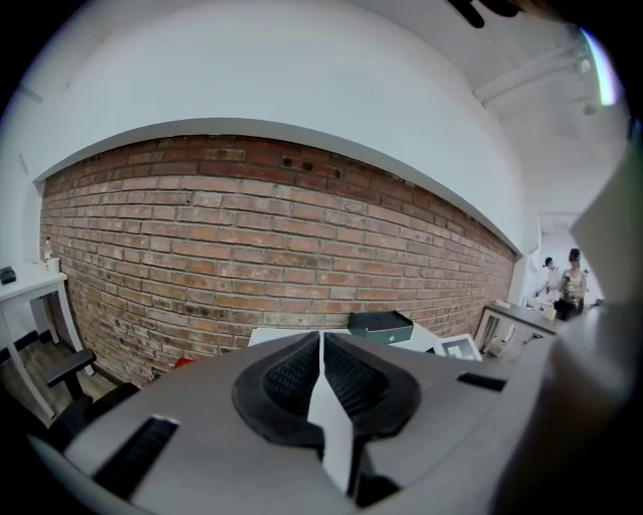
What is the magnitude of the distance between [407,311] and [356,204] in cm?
60.8

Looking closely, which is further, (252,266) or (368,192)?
(368,192)

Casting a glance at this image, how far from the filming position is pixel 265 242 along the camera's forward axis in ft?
1.691

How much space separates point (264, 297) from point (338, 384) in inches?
19.92

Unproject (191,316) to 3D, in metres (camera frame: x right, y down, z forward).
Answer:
(-0.514, 0.232, 0.469)

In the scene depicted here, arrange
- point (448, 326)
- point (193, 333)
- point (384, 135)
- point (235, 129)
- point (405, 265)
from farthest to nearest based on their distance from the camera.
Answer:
point (448, 326) → point (405, 265) → point (193, 333) → point (384, 135) → point (235, 129)

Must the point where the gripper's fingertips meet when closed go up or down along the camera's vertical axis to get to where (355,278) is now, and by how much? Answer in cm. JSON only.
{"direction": "down", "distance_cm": 3.2}

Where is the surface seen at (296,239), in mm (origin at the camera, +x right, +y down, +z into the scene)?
(-89, -64, 541)

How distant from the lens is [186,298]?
1.506ft

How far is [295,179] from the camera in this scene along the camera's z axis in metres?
0.515

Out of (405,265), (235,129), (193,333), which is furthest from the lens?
(405,265)

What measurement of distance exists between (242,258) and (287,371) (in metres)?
0.508

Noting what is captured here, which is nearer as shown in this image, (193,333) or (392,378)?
(392,378)

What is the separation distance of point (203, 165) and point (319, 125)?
0.437 metres

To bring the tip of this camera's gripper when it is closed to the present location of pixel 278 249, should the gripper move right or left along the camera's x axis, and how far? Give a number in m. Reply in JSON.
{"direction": "left", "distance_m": 0.161}

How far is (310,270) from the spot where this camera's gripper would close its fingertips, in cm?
45.9

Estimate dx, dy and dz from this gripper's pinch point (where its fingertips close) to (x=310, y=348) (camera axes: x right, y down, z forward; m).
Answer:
(-0.015, 0.007, -0.018)

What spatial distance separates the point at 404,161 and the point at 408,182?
0.699 ft

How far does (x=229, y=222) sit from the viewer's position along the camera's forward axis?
1.566 ft

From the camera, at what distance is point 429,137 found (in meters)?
0.480

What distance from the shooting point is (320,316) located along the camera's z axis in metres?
0.599

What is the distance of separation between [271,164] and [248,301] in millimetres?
510

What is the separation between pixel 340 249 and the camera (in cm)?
58.6

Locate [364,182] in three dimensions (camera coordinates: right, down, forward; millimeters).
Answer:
(176, -311, 579)

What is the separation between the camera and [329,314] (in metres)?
0.607

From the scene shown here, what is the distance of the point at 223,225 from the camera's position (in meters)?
0.475

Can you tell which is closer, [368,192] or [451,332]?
[368,192]
